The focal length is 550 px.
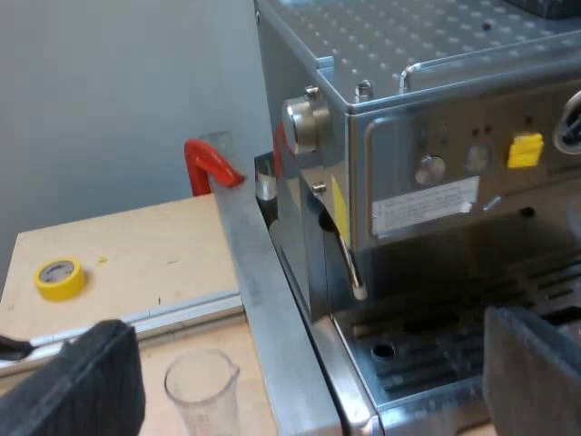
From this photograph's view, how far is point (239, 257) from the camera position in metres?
0.62

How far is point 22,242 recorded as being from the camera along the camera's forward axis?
0.77 meters

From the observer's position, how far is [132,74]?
824mm

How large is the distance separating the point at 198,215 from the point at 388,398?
424mm

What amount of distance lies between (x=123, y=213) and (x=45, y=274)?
163mm

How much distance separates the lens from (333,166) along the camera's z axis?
33.3cm

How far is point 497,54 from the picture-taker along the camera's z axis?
302 millimetres

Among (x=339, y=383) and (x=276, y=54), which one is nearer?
(x=276, y=54)

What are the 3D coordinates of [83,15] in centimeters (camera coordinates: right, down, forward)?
(-29.6, -29.8, 76.5)

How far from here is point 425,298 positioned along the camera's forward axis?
1.785ft

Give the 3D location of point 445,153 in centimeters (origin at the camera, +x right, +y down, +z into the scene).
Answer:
(8.4, -4.4, 31.4)

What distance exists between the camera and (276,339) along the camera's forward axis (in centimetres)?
52.2

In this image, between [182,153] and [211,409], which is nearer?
[211,409]

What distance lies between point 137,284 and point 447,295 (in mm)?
368

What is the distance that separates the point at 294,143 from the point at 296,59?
0.05 metres

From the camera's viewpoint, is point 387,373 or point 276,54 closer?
point 276,54

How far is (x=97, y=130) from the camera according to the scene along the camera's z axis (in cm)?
84.8
